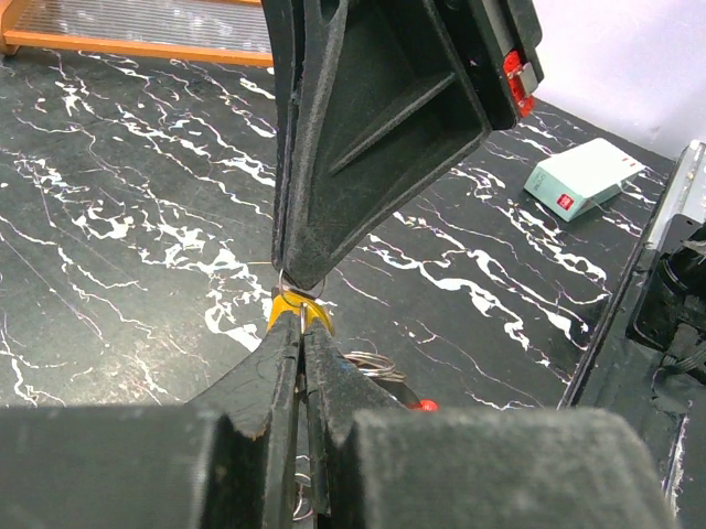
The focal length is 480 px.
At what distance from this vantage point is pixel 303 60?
0.455 ft

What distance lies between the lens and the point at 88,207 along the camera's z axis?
1.141 ft

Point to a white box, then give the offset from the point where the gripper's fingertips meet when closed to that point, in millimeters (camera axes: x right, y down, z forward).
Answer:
(584, 176), offset (233, -102, 322)

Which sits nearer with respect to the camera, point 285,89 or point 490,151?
point 285,89

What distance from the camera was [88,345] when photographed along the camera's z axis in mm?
275

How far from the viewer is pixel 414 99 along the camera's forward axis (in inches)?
5.84

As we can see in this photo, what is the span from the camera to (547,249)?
435mm

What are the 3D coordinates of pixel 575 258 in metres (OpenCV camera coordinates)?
(0.194, -0.005, 0.436)

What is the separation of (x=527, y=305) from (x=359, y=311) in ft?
0.45

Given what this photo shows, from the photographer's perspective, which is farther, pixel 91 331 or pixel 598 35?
pixel 598 35

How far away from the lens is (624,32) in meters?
0.61

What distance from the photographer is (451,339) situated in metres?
0.34

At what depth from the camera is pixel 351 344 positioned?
1.052 ft

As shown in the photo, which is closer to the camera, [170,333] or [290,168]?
[290,168]

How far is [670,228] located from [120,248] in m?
0.50

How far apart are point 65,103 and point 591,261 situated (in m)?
0.51

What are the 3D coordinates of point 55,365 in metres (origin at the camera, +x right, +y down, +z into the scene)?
(-0.174, 0.059, 0.262)

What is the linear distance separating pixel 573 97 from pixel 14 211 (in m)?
0.68
